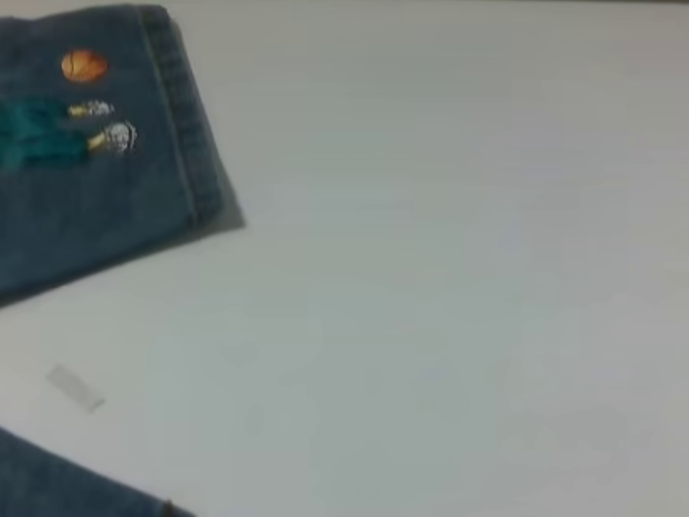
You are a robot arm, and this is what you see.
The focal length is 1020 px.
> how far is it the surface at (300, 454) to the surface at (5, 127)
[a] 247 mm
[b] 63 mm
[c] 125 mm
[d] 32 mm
a
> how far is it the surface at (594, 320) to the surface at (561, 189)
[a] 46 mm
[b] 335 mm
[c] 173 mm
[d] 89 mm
d
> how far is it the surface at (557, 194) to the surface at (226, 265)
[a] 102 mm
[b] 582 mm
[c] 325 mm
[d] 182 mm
d
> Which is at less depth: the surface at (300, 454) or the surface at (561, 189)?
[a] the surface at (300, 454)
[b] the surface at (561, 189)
a
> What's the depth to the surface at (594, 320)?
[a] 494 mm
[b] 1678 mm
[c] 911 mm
a
